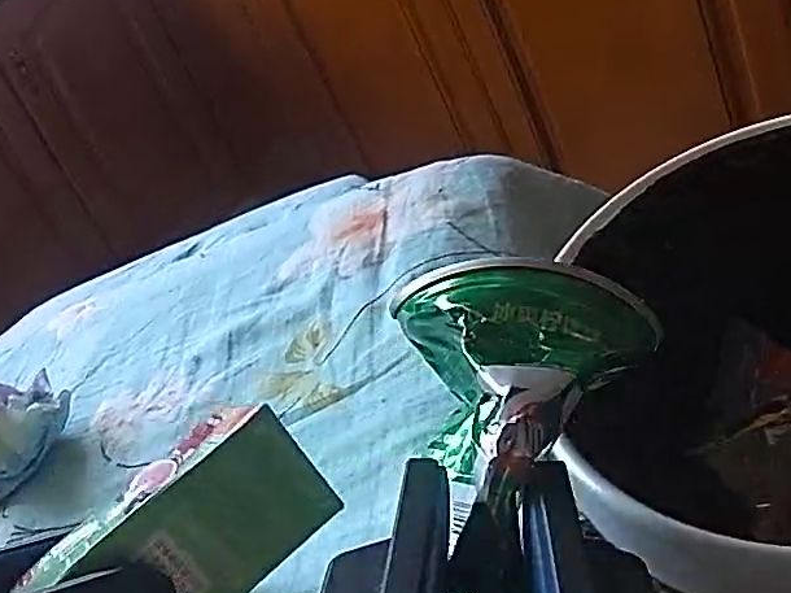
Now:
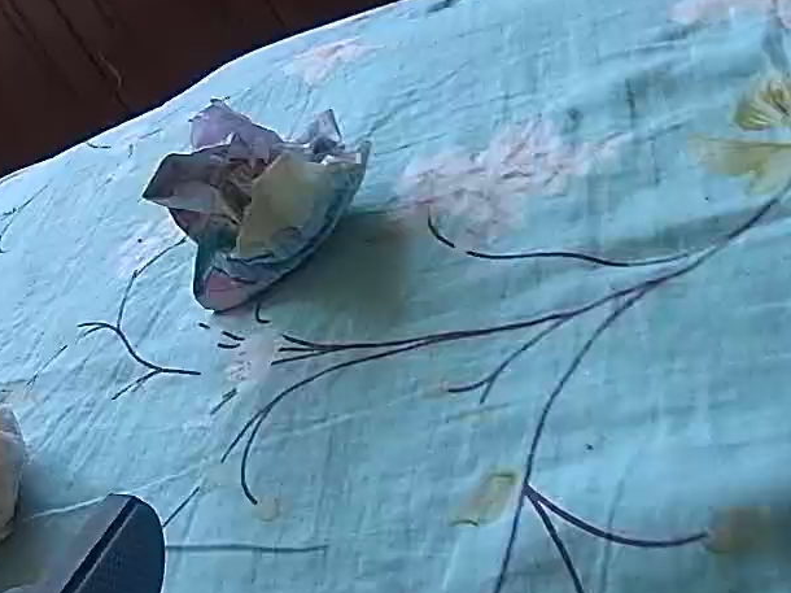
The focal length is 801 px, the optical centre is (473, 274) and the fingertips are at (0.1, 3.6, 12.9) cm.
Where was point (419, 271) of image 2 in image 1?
[90, 479]
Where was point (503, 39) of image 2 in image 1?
[177, 299]
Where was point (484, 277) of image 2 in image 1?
[119, 481]
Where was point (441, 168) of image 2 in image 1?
[117, 405]
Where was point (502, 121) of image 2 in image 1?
[158, 367]
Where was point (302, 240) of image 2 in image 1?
[24, 462]
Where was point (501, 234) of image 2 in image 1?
[134, 451]
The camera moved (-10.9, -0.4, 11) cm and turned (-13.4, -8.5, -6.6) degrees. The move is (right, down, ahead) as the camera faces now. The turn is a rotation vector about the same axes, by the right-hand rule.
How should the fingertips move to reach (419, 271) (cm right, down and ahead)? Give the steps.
In image 1: (90, 479)
Lens distortion: too large to triangulate
Depth ≈ 23.6 cm
Right of the camera = (x - centre x) × depth / focal length = (419 - 473) × 23.6 / 801 = -1.6 cm
Down from the camera = (y - centre y) × depth / focal length = (271 - 274) × 23.6 / 801 = -0.1 cm
Offset = (right, down, depth) - fingertips = (-1.6, -0.1, 23.6) - (0.1, 3.6, 12.9) = (-1.7, -3.7, 10.7) cm
Between the fingers? no
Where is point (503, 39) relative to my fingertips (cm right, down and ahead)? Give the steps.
In image 1: (177, 299)
Lens distortion: too large to triangulate
Depth ≈ 32.5 cm
Right of the camera ≈ 1.3 cm
Down from the camera ≈ -9.8 cm
Offset = (right, down, depth) - fingertips = (1.3, -9.8, 32.5) - (0.1, 3.6, 12.9) = (1.2, -13.4, 19.6) cm
Between the fingers? no
